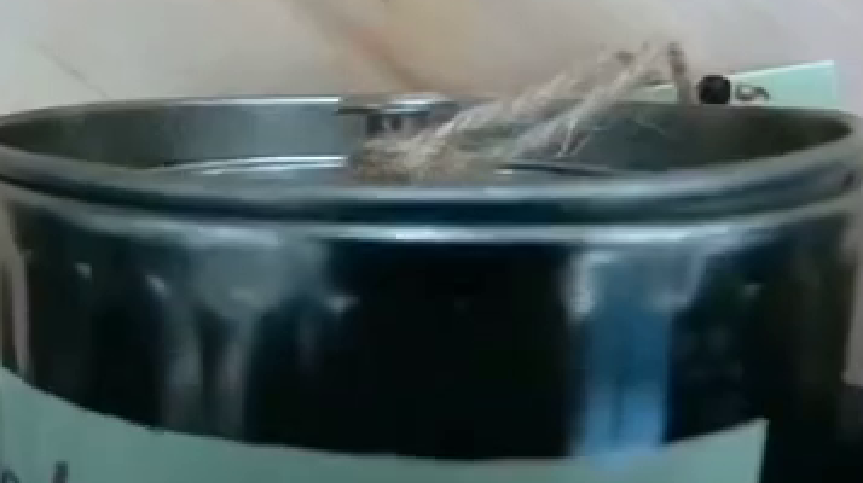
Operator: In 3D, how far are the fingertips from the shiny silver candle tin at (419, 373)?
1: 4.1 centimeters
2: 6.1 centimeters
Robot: 2: 6.1 centimeters
